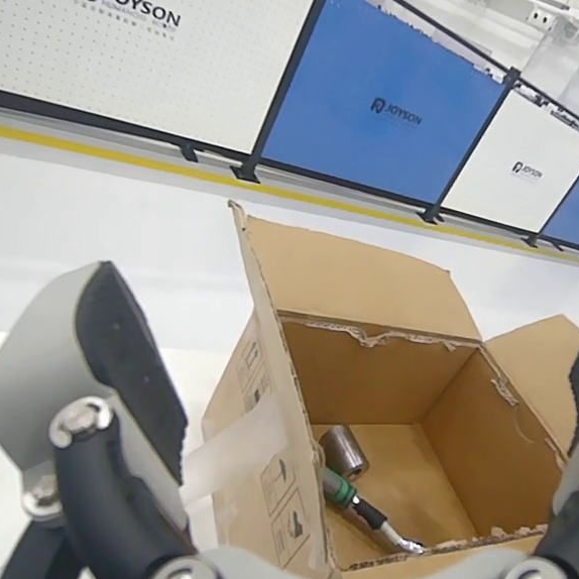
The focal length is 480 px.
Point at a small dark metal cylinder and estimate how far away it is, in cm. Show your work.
Pixel: (344, 449)
Endpoints: (327, 426), (355, 477)
Apparent span = sqrt((355 - 327)^2 + (477 - 426)^2) = 58 px
Real span ≈ 6.2 cm
Distance from the camera = focal length * real span / apparent span = 480 * 6.2 / 58 = 51.3 cm
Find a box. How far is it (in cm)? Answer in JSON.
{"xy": [389, 386], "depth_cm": 59.2}
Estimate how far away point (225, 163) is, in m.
2.629
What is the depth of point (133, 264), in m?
1.615
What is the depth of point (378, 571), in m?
0.293
